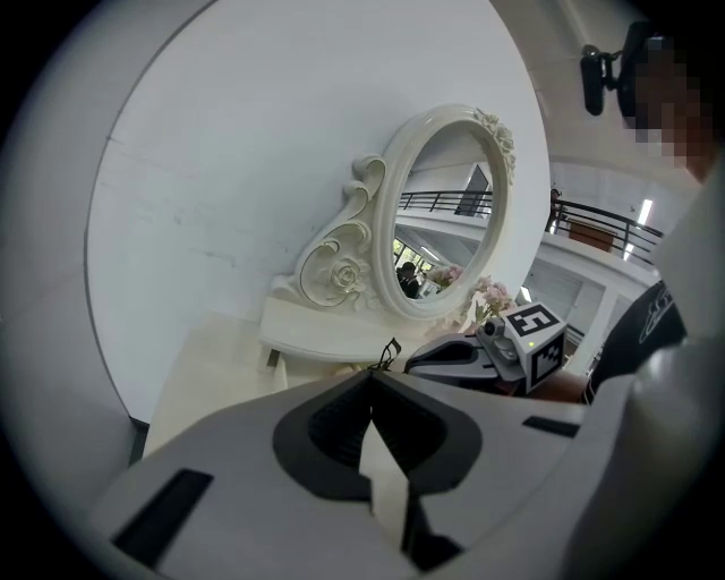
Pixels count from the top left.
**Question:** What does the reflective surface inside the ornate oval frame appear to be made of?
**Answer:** It appears to be made of mirrored glass.

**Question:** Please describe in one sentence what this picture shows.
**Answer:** A fisheye view over a gripper shows a cream-coloured dressing table with an ornate oval mirror, pink flowers, a second gripper bearing a marker cube, and a partly visible person at the right.

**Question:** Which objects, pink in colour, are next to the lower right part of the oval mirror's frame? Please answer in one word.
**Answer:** Flowers

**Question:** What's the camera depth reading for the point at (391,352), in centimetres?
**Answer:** 35.8 centimeters.

